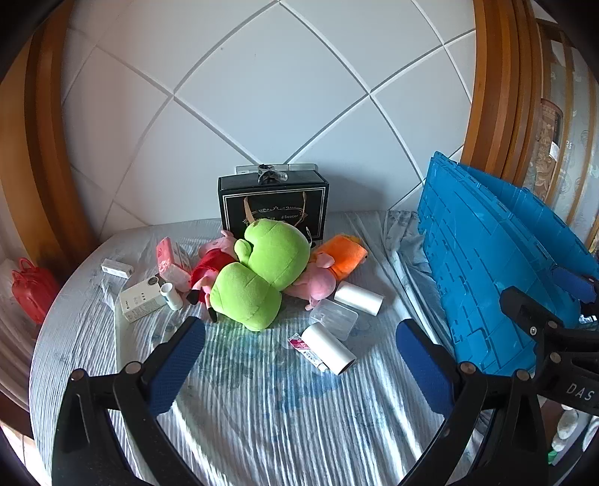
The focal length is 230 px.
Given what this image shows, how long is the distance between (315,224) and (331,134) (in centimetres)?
29.3

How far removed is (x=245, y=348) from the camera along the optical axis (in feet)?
1.274

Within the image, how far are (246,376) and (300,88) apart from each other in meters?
0.712

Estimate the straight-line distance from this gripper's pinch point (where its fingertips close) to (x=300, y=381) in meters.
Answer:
0.281

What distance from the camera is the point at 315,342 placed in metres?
0.371

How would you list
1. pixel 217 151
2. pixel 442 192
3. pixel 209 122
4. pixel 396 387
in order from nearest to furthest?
pixel 396 387, pixel 442 192, pixel 209 122, pixel 217 151

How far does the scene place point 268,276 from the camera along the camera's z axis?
37.4 cm

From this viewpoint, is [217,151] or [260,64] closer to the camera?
[260,64]

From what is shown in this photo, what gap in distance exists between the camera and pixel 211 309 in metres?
0.424

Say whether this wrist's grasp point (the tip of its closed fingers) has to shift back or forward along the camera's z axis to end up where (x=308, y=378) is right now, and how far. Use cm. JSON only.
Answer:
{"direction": "forward", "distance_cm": 21.8}

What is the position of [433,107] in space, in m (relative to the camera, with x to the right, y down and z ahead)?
(0.485, -0.523, 0.598)

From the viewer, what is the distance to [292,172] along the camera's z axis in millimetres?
602

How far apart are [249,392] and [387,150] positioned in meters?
0.792

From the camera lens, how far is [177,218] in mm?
714

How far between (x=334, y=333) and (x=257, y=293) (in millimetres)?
173

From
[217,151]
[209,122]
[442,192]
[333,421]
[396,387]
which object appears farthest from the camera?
[217,151]

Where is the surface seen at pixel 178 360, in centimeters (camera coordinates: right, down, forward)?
(-4.9, 4.4, 7.7)

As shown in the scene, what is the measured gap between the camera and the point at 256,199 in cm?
53.4

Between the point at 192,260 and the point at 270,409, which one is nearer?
the point at 270,409

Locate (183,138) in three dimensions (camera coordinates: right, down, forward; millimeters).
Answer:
(-340, -338, 558)

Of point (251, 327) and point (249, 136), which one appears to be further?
point (249, 136)

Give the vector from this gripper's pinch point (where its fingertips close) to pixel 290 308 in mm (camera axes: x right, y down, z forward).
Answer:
(-16, 82, 338)

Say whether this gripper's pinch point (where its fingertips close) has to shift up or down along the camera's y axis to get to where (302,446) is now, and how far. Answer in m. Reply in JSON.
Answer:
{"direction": "down", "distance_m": 0.256}

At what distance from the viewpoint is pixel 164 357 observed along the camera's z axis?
0.070m

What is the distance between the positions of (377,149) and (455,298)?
0.550 metres

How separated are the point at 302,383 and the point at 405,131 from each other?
0.801 meters

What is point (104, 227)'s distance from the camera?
25.65 inches
